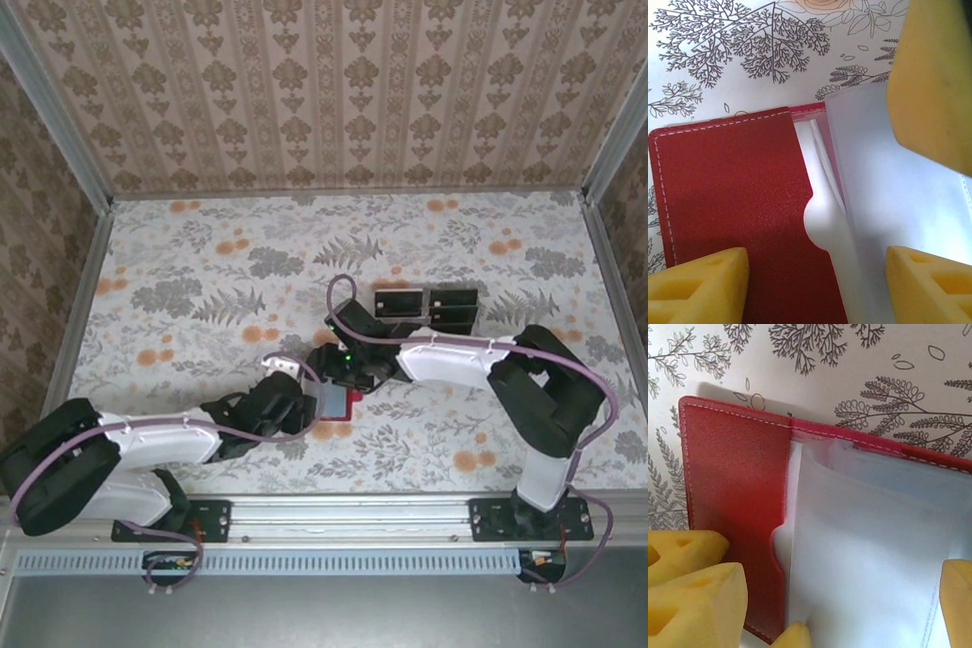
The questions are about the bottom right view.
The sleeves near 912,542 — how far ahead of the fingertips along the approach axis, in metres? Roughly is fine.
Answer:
about 0.02 metres
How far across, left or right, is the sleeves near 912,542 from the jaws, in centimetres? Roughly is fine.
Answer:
right: 2 centimetres
